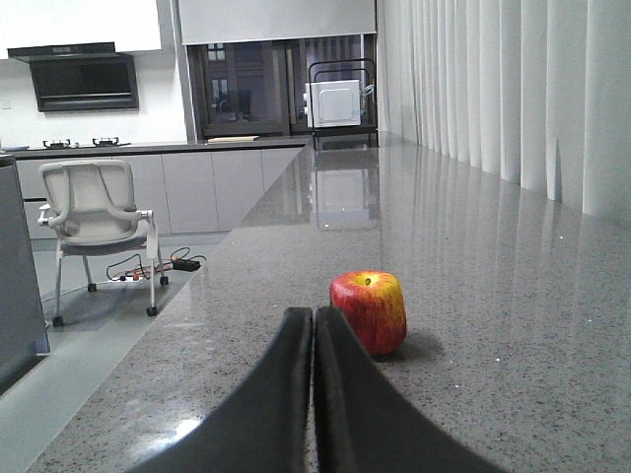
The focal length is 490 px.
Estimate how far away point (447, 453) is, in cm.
6.9
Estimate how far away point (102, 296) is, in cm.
305.5
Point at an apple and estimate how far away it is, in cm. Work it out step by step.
Position in the image: (369, 296)
Edges: (349, 272), (401, 340)
Size in the image = √((401 − 349)² + (340 − 272)²) = 86 px
Real size ≈ 7.5 cm
Distance = focal length × real size ÷ size in the image = 490 × 7.5 ÷ 86 = 42.7 cm
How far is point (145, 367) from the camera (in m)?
0.432
